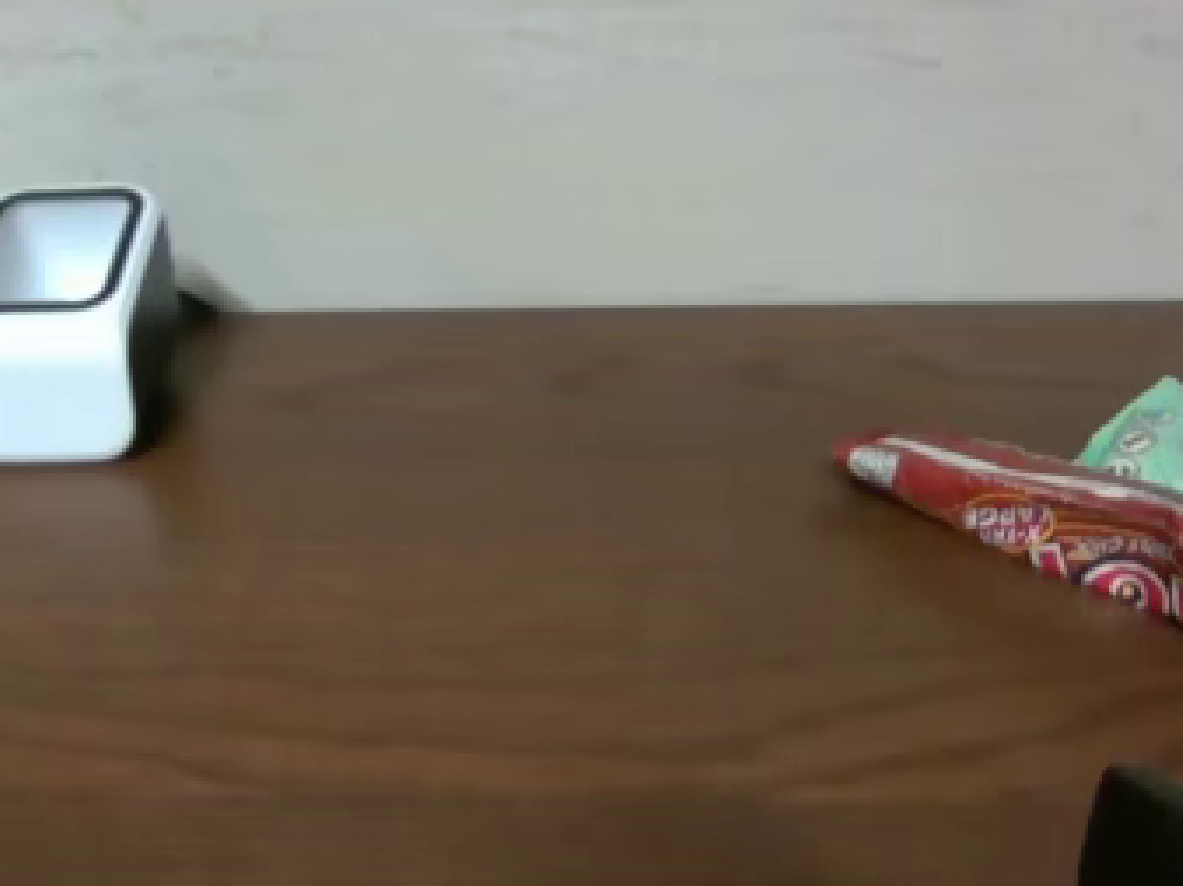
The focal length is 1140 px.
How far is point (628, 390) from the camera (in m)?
0.528
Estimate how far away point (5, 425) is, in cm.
47.0
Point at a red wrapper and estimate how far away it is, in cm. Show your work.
Location: (1111, 534)
Endpoints: (1064, 576), (1102, 475)
Apparent size = sqrt((1102 - 1064)^2 + (576 - 475)^2) = 108 px
Actual size: about 3.7 cm
Distance = focal length * actual size / apparent size = 1140 * 3.7 / 108 = 39.1 cm
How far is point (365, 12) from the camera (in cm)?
53.4
